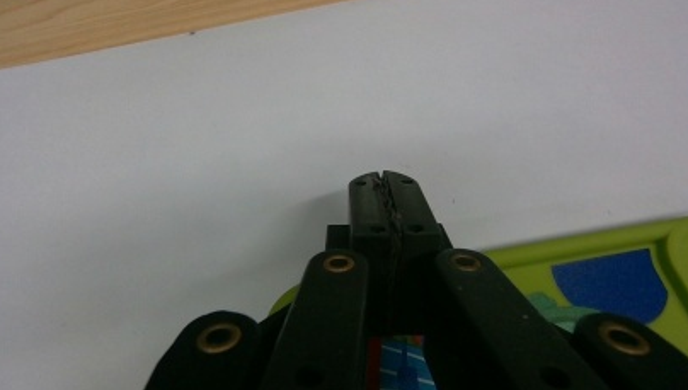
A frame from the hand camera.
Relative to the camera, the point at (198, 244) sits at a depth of 12 cm.
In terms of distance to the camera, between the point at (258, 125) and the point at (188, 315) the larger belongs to the point at (258, 125).
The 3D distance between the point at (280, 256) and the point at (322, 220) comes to 2 cm.
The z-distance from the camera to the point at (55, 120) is 14 cm.
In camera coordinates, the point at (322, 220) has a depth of 12 cm.
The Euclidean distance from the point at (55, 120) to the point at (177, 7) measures 9 cm.
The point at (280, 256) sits 11 cm from the camera.
